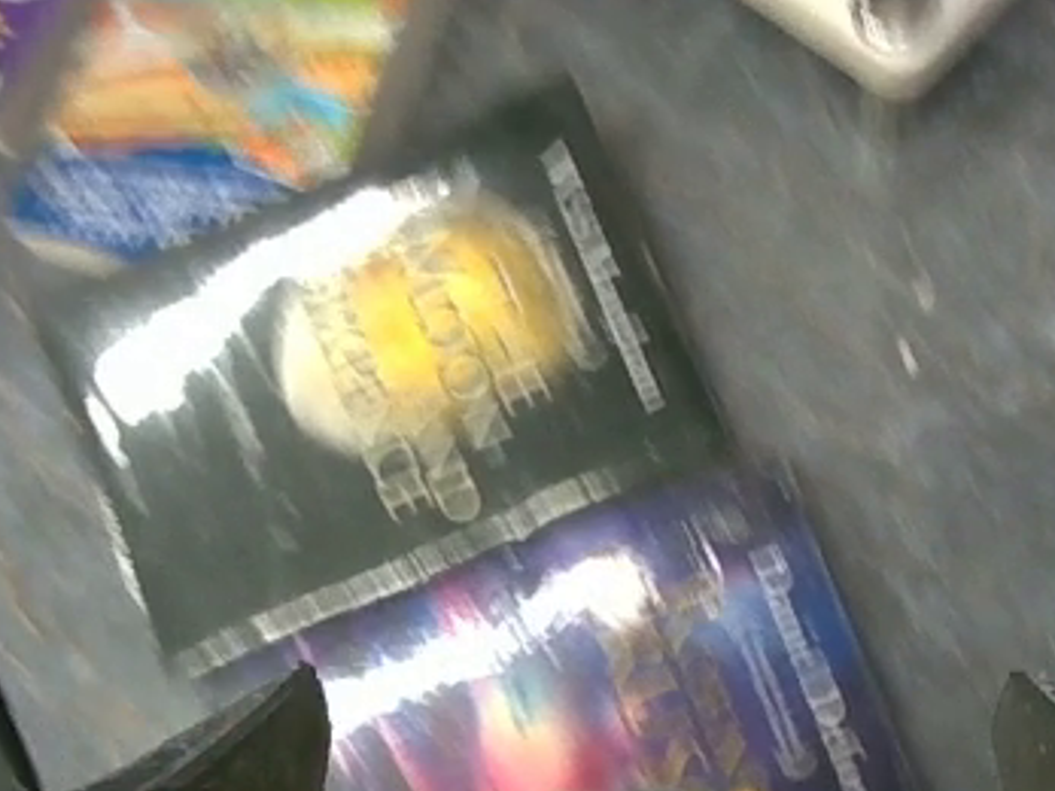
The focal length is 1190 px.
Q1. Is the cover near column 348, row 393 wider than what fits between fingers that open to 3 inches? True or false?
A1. True.

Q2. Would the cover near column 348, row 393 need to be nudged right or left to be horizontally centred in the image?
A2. right

